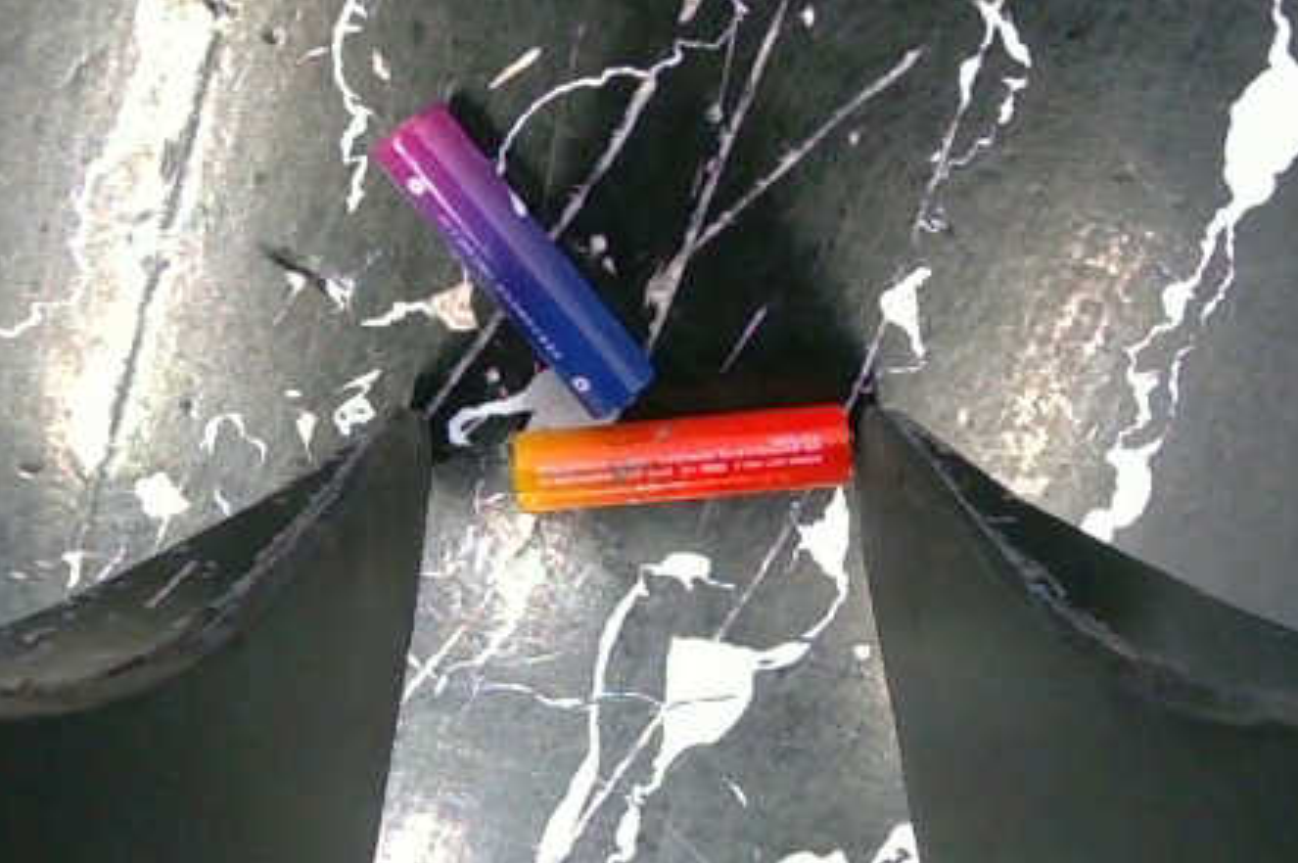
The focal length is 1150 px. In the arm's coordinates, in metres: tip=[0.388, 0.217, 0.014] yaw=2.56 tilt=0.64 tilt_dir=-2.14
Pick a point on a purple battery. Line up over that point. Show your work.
Purple battery: pixel (430, 159)
Where the gripper would land: (646, 441)
Error right in the image ≈ -0.024 m
Error up in the image ≈ 0.038 m
Image right, in the arm's axes = (cos(yaw), sin(yaw)) = (cos(2.56), sin(2.56)) = (-0.836, 0.549)
Image up, in the arm's axes = (-sin(yaw), cos(yaw)) = (-0.549, -0.836)
Move = error right × image right + error up × image up = -0.024 × (-0.836, 0.549) + 0.038 × (-0.549, -0.836) = (-0.001, -0.045) m
Goal = tip + move = (0.388, 0.217) + (-0.001, -0.045) = (0.387, 0.172) m
Distance to move = √((-0.001)² + (-0.045)²) = 0.045 m
Lined up already (within 0.02 m)? 0.045 ≥ 0.02, so no
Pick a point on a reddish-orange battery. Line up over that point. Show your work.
Reddish-orange battery: pixel (750, 453)
Where the gripper would land: (646, 441)
Error right in the image ≈ 0.013 m
Error up in the image ≈ 0.000 m
Image right, in the arm's axes = (cos(yaw), sin(yaw)) = (cos(2.56), sin(2.56)) = (-0.836, 0.549)
Image up, in the arm's axes = (-sin(yaw), cos(yaw)) = (-0.549, -0.836)
Move = error right × image right + error up × image up = 0.013 × (-0.836, 0.549) + 0.000 × (-0.549, -0.836) = (-0.011, 0.007) m
Goal = tip + move = (0.388, 0.217) + (-0.011, 0.007) = (0.377, 0.224) m
Distance to move = √((-0.011)² + 0.007²) = 0.013 m
Lined up already (within 0.02 m)? 0.013 < 0.02, so yes
